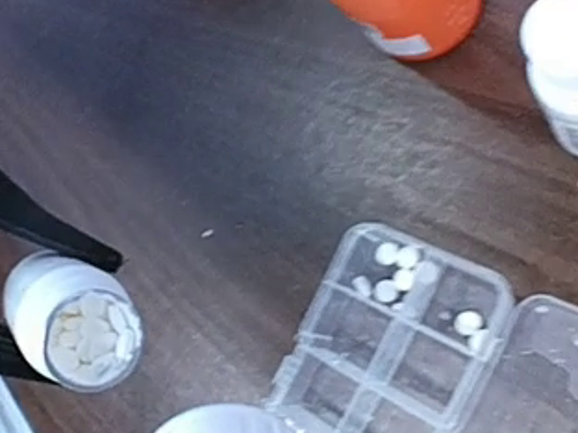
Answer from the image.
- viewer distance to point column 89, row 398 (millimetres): 304
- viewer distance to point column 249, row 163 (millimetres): 289
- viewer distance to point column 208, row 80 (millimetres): 320
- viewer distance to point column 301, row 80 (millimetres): 285
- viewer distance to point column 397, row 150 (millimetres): 247
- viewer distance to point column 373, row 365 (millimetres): 227
